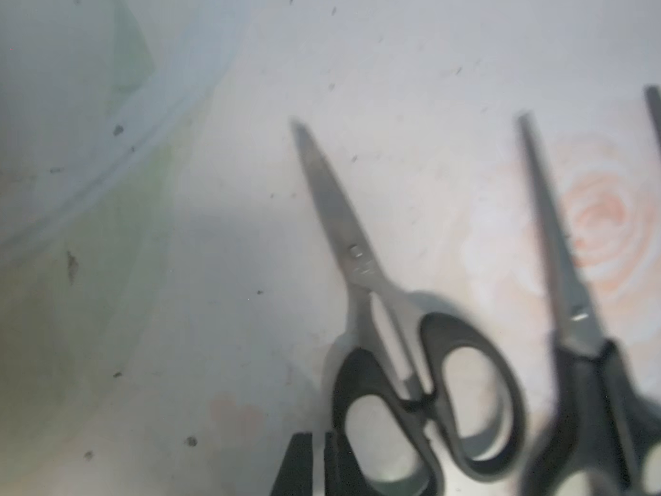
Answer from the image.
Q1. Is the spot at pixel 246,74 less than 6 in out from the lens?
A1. yes

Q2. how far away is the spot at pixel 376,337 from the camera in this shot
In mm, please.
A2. around 100 mm

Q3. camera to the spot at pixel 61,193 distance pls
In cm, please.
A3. around 9.3 cm

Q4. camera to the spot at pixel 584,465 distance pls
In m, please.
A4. around 0.102 m

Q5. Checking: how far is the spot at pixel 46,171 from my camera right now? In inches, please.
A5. around 3.7 in

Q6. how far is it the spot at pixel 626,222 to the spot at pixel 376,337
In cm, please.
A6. around 9.5 cm

